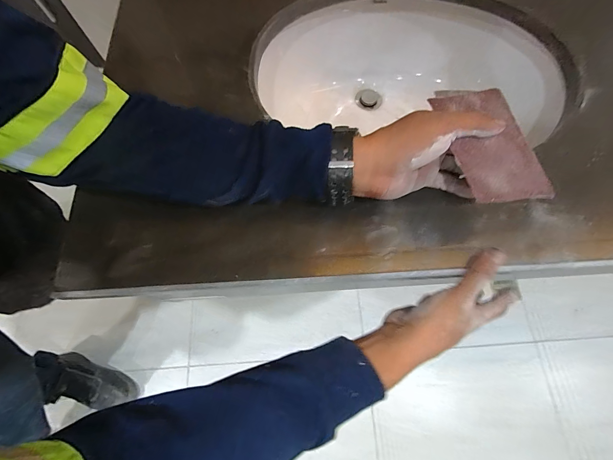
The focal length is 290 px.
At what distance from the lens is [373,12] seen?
20.23 inches

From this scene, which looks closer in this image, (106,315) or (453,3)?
(453,3)

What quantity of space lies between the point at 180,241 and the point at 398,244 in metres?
0.225

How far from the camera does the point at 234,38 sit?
406 mm

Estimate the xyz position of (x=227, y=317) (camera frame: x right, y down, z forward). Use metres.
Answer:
(-0.281, 0.312, 1.037)

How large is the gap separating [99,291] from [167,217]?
95 millimetres

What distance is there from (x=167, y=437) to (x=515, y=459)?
1129 millimetres

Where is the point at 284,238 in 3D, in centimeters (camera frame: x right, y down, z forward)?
(-2.2, 0.9, 30.0)

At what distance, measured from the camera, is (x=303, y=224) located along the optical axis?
1.008ft

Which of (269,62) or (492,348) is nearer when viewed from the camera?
(269,62)

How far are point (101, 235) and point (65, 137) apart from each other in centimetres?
10.8

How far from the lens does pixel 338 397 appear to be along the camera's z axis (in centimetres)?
25.3

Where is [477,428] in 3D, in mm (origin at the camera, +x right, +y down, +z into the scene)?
(539, 626, 921)

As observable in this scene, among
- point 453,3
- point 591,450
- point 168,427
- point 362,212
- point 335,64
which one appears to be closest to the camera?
point 168,427

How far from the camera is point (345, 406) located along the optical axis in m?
0.252

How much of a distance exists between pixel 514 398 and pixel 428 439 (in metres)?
0.324

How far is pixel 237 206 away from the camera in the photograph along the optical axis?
315 millimetres

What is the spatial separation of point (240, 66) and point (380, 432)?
1086 millimetres

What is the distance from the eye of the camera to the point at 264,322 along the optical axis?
3.376ft

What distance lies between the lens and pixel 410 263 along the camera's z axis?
29.4 cm

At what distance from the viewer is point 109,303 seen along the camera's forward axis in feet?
3.560

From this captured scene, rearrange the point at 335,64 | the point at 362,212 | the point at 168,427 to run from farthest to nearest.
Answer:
the point at 335,64
the point at 362,212
the point at 168,427

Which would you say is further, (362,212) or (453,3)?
(453,3)
